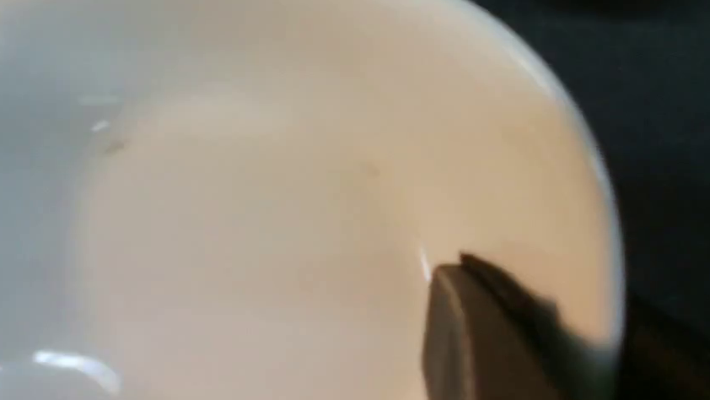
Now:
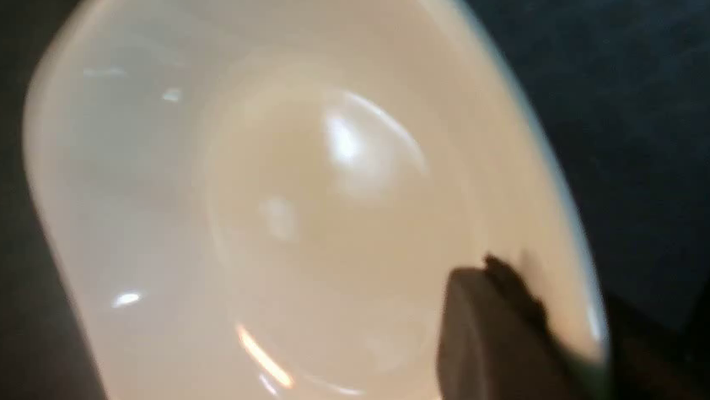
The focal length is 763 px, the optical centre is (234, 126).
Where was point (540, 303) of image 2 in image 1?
on the gripper
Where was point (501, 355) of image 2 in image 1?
on the gripper
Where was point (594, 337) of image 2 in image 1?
on the gripper
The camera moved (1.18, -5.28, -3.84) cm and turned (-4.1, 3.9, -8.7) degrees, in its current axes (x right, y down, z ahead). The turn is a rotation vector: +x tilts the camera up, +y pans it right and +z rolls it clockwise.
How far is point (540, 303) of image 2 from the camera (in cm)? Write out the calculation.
Match in image 1: it moves with the camera, so can't triangulate
Depth by eye ≈ 9.7 cm
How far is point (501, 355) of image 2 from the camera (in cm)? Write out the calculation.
Match in image 1: it moves with the camera, so can't triangulate
Depth by eye ≈ 8.8 cm
